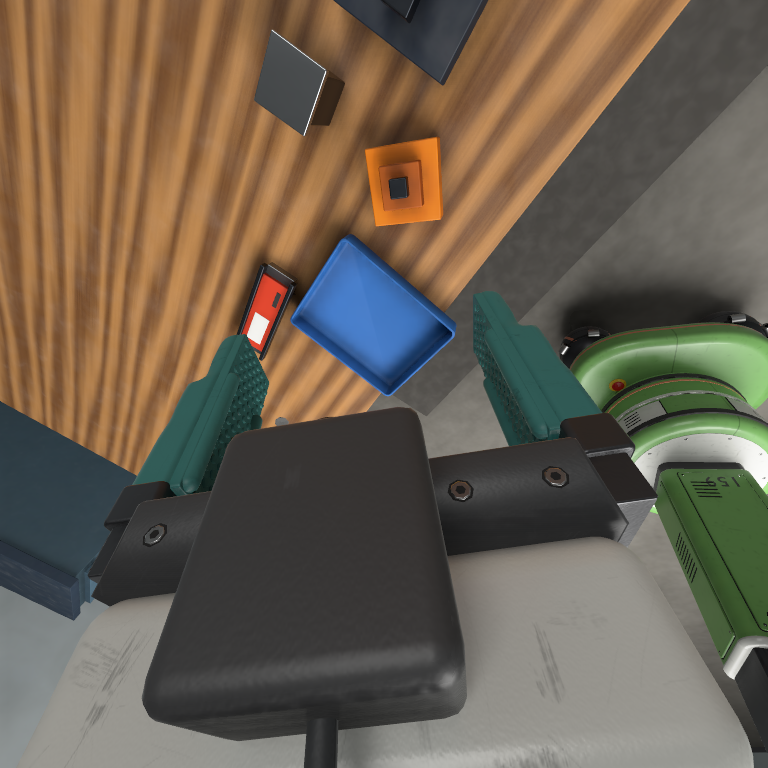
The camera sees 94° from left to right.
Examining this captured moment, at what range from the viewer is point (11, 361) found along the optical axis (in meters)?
0.93

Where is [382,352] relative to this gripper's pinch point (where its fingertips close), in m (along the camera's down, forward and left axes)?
(-0.037, 0.478, -0.006)

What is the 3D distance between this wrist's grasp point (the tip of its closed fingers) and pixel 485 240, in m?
0.41

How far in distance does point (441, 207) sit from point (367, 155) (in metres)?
0.11

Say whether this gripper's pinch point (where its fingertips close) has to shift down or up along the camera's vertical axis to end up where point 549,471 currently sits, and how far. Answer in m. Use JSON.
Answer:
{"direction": "down", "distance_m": 0.035}

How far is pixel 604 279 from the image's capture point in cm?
121.1

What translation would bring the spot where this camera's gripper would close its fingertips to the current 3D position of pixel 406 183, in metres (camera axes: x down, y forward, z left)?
(-0.218, 0.266, -0.035)

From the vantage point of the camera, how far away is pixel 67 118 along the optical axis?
541 mm

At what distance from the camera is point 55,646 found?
2.13 metres

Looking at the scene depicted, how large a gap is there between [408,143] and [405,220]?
85 millimetres

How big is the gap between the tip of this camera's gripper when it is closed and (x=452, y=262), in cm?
41.3

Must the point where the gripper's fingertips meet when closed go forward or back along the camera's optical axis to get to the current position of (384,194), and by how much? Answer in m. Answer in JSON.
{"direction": "forward", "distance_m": 0.291}

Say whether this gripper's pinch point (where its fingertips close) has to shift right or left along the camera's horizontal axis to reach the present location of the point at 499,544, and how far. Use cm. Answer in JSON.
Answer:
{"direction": "right", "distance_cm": 2.8}

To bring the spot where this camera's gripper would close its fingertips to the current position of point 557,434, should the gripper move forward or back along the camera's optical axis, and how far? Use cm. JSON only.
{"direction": "back", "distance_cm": 6.8}

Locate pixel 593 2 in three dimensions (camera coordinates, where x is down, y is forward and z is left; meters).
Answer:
(-0.374, 0.351, -0.205)

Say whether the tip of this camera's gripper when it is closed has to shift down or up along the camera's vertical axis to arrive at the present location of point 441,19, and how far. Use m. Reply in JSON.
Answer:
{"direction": "up", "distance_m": 0.346}

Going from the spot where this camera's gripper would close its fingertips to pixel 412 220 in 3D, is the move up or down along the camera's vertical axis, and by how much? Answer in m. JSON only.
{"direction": "up", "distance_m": 0.198}

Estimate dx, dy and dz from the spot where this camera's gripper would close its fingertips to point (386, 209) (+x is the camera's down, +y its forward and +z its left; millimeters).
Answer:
(-204, 300, -12)

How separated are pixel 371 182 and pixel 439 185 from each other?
0.287 ft

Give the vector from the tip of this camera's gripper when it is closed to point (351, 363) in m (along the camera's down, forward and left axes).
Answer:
(-0.018, 0.483, 0.049)
